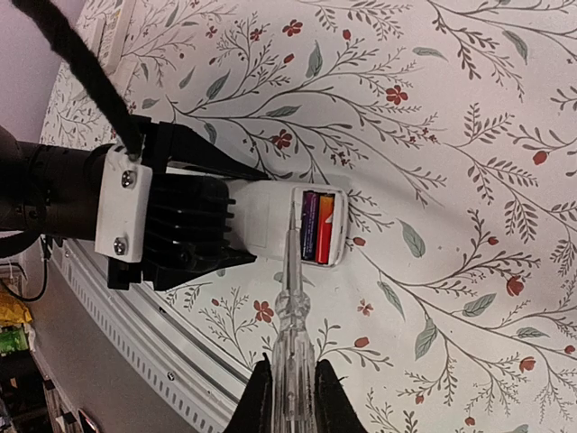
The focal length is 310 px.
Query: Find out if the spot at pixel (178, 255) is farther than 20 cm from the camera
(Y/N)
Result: N.
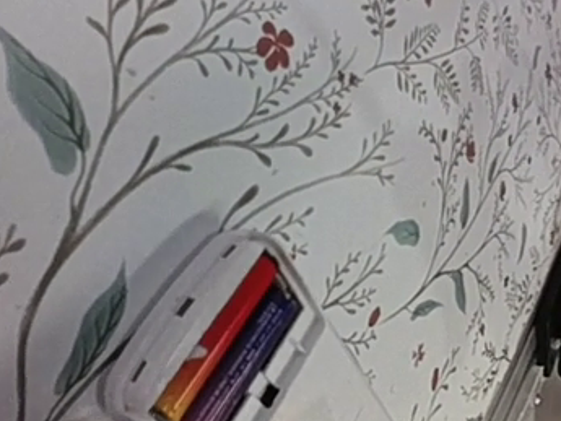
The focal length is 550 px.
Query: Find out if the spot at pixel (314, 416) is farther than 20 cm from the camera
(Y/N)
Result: N.
